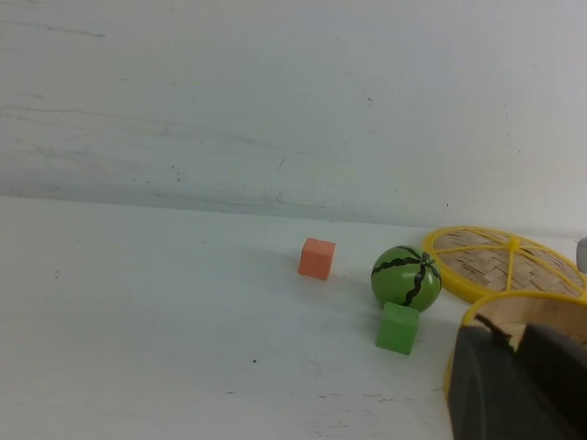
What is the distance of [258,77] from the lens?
0.712 meters

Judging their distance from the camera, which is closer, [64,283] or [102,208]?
[64,283]

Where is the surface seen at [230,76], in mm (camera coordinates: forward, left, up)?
(705, 80, 183)

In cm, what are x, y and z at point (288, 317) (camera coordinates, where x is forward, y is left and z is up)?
(58.1, 0.5, -10.3)

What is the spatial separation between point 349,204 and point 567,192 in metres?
0.346

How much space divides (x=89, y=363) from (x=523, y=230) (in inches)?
27.20

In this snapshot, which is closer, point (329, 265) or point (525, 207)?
point (329, 265)

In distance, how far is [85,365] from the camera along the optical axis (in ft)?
1.550

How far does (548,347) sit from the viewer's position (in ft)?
0.340

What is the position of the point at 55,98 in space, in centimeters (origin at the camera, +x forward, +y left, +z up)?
(68.3, 29.3, 15.0)

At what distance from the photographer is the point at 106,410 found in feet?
1.416

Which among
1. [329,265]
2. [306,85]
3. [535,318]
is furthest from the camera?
[306,85]

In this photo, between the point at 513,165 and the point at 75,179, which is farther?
the point at 513,165

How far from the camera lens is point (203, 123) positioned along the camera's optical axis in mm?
728

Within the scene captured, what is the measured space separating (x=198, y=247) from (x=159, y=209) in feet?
0.371

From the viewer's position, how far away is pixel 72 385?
451mm

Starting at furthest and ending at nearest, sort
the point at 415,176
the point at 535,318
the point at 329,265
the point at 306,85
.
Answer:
the point at 415,176 → the point at 306,85 → the point at 329,265 → the point at 535,318

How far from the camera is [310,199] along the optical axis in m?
0.807

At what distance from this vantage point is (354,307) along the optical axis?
2.027 ft

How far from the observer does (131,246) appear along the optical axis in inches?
26.03

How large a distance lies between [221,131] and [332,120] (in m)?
0.151

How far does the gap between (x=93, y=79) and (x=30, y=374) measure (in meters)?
0.376

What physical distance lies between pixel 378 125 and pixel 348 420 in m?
0.435
